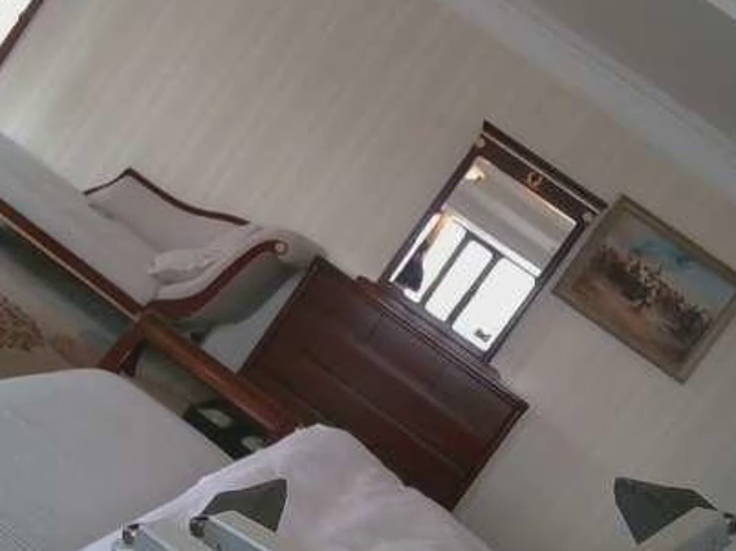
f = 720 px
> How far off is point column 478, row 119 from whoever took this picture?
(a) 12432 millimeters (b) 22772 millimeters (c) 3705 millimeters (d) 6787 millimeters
(c) 3705 millimeters
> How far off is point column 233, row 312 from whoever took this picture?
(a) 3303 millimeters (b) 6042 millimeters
(a) 3303 millimeters
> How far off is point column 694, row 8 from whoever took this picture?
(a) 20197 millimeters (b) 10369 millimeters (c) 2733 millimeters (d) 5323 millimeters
(c) 2733 millimeters
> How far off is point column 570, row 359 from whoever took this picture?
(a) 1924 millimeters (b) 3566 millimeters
(b) 3566 millimeters
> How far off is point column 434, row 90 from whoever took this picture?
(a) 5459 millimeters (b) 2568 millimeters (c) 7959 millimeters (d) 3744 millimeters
(d) 3744 millimeters
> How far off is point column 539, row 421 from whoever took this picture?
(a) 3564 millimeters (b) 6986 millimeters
(a) 3564 millimeters
